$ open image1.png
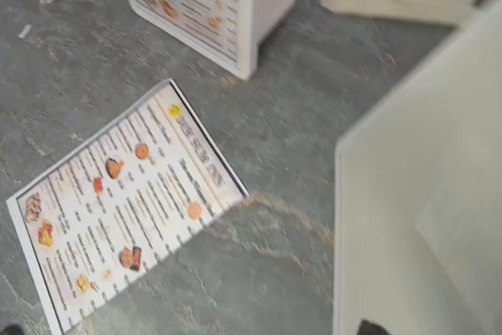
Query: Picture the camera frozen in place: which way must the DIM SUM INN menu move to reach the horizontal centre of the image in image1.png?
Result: right
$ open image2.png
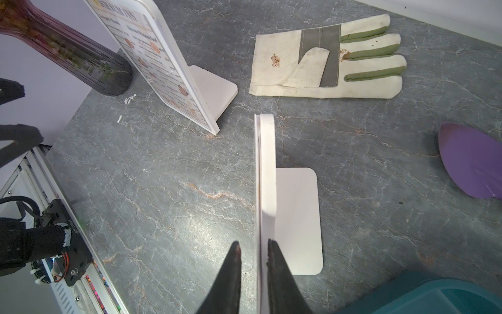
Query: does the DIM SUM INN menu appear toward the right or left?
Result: left
